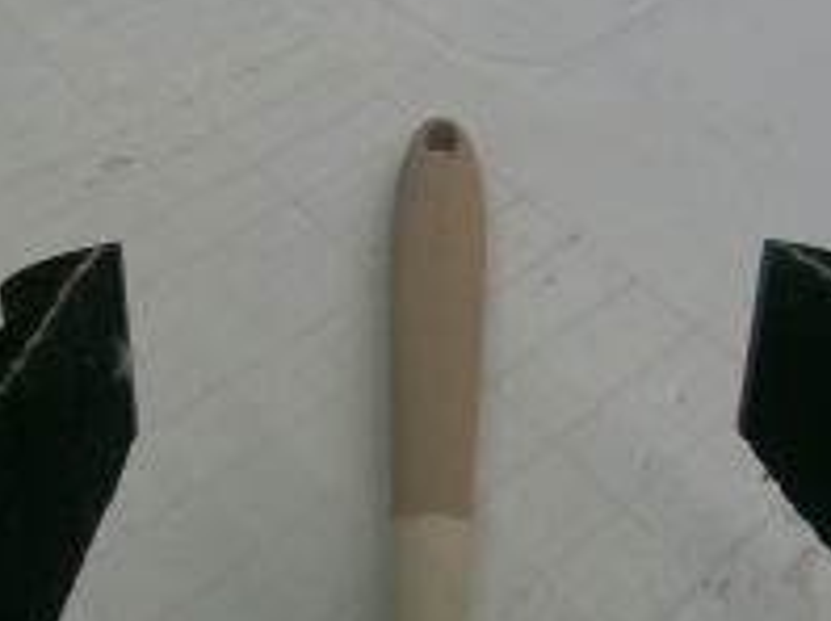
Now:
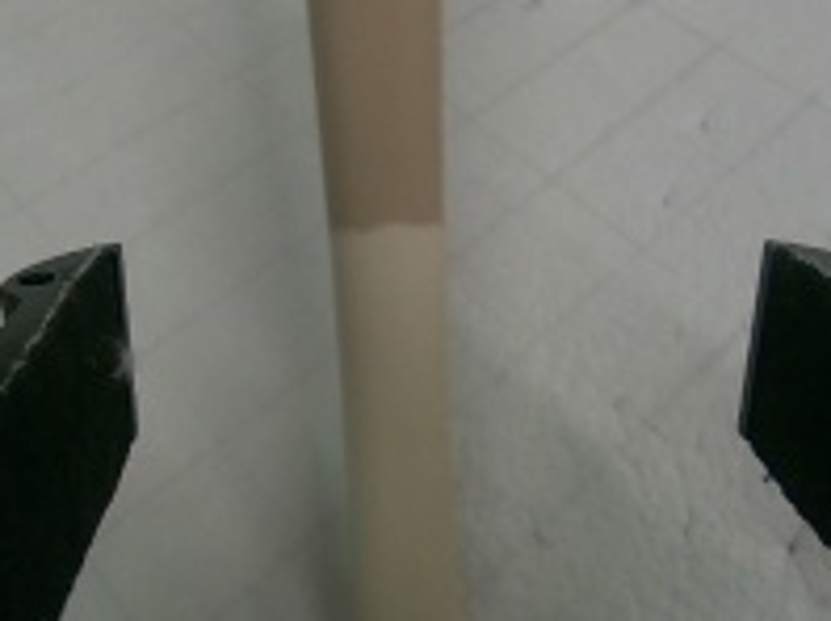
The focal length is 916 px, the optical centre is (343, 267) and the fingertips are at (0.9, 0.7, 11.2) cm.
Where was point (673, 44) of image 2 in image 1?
[660, 323]
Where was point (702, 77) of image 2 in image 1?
[682, 355]
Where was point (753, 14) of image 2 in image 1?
[727, 299]
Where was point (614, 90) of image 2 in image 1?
[609, 362]
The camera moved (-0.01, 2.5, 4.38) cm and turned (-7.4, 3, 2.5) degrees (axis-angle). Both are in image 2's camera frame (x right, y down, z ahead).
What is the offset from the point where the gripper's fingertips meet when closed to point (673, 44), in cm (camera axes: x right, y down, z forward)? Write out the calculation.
In image 1: (660, 323)
Lens distortion: small
Without the rotation = (660, 323) rotated by (7.4, -3, -2.5) degrees = (607, 192)
Parallax in y = 192 - 44 = 148 px
Pixels from centre = 192 - 267 = -75 px
Depth = (focal length * move down - pixels from centre * move ahead) / parallax = (916 * 2.5 - (-75) * 4.38) / 148 = (2290 - (-328.5)) / 148 = 2618.5 / 148 = 17.7 cm
Right of the camera = (x - centre x) * depth / focal length = (673 - 343) * 17.7 / 916 = 6.4 cm
Down from the camera = (y - centre y) * depth / focal length = (44 - 267) * 17.7 / 916 = -4.3 cm
Offset = (right, down, depth) - fingertips = (6.4, -4.3, 17.7) - (0.9, 0.7, 11.2) = (5.5, -5.0, 6.5) cm
Between the fingers? no
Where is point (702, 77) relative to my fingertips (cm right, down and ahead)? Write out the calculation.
In image 1: (682, 355)
Lens distortion: small
Without the rotation = (682, 355) rotated by (7.4, -3, -2.5) degrees = (628, 222)
Parallax in y = 222 - 77 = 145 px
Pixels from centre = 222 - 267 = -45 px
Depth = (focal length * move down - pixels from centre * move ahead) / parallax = (916 * 2.5 - (-45) * 4.38) / 145 = (2290 - (-197.1)) / 145 = 2487.1 / 145 = 17.2 cm
Right of the camera = (x - centre x) * depth / focal length = (702 - 343) * 17.2 / 916 = 6.7 cm
Down from the camera = (y - centre y) * depth / focal length = (77 - 267) * 17.2 / 916 = -3.6 cm
Offset = (right, down, depth) - fingertips = (6.7, -3.6, 17.2) - (0.9, 0.7, 11.2) = (5.8, -4.3, 6.0) cm
Between the fingers? no
